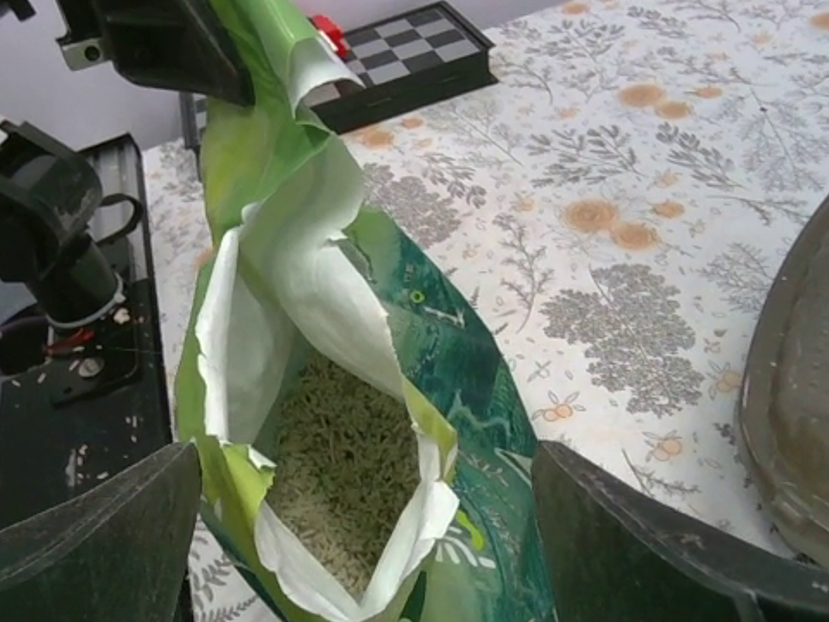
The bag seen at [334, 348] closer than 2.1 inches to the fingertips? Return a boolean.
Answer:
true
